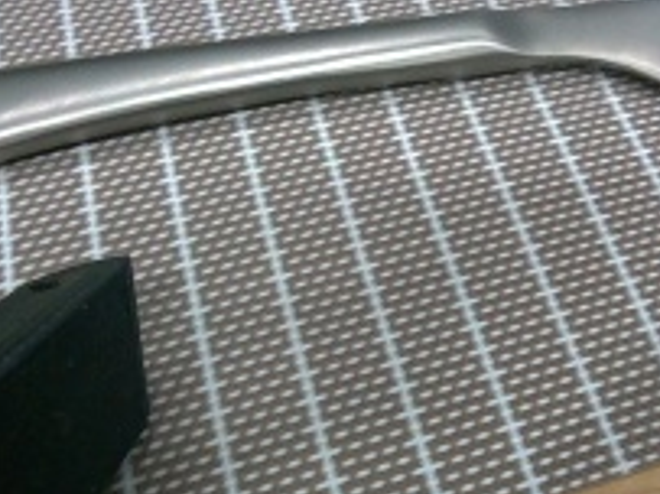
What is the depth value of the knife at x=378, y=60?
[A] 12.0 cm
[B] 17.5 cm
A
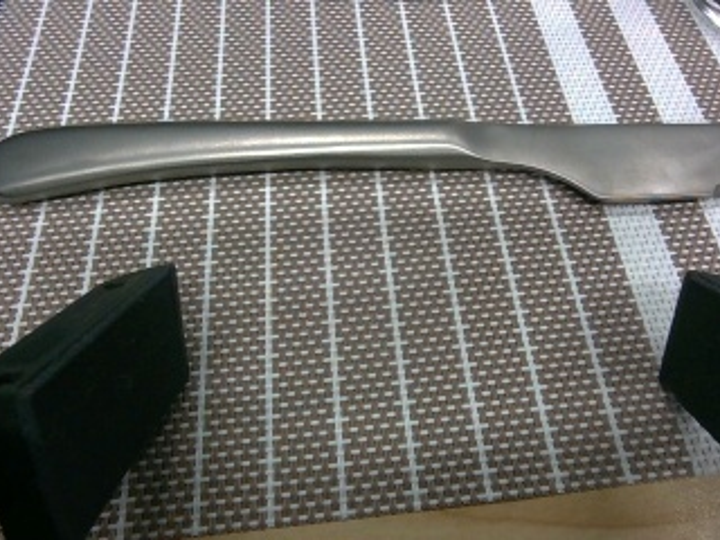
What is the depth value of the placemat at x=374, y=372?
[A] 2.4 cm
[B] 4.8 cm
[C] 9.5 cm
C
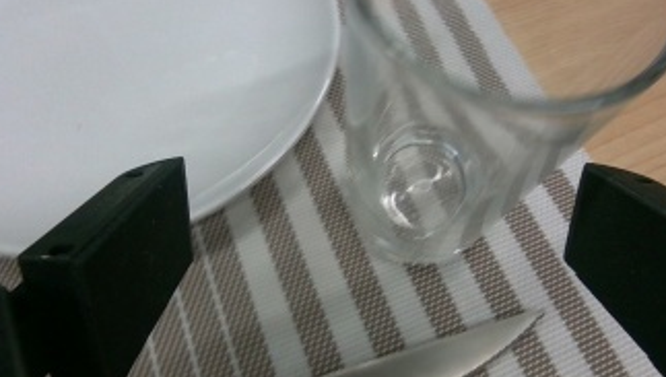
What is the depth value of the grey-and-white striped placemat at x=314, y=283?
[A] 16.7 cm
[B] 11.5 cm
A
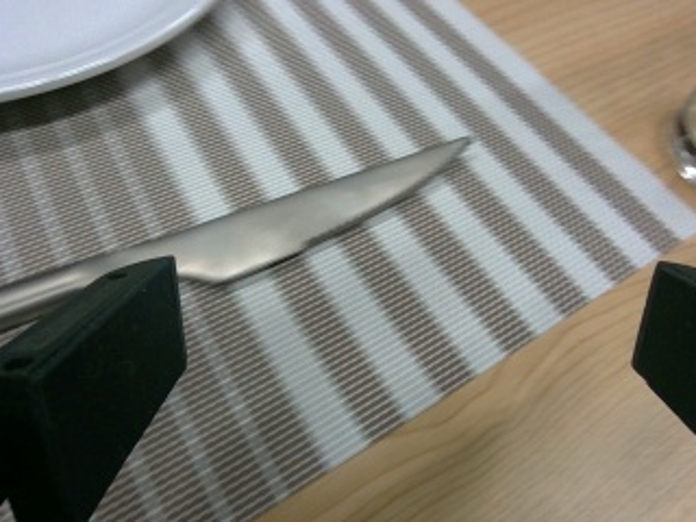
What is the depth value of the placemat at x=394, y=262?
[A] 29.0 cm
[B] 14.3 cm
B
